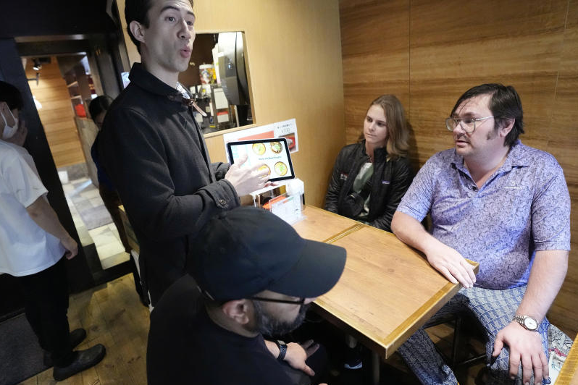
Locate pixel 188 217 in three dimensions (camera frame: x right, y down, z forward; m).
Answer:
(-0.33, 0.08, 0.99)

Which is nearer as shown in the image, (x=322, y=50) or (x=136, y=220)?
(x=136, y=220)

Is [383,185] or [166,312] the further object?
[383,185]

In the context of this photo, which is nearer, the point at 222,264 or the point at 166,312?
the point at 222,264

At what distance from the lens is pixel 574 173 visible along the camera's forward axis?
172 cm

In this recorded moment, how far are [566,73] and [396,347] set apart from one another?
5.33 feet

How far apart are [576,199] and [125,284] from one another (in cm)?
323

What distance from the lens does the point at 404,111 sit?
2.22 m

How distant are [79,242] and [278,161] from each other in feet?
6.66

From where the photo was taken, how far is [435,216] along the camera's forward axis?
1.68 metres

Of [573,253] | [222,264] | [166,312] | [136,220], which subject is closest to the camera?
[222,264]

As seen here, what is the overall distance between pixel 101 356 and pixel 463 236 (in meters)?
2.25

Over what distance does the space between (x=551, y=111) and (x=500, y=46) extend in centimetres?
44

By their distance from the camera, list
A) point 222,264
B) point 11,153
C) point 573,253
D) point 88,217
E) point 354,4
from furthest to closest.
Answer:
point 88,217, point 354,4, point 573,253, point 11,153, point 222,264

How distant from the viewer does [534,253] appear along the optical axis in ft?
4.94

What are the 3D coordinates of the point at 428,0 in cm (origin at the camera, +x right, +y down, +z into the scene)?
(86, -119, 196)

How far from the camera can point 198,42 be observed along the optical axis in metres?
1.86

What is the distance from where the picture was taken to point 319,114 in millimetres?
2515

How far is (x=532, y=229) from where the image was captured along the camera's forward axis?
4.72 ft

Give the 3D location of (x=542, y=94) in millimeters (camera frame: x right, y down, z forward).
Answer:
(1323, -517, 1711)

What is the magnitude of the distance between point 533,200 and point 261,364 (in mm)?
1373

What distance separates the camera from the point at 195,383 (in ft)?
2.21

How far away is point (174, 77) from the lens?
1.14m
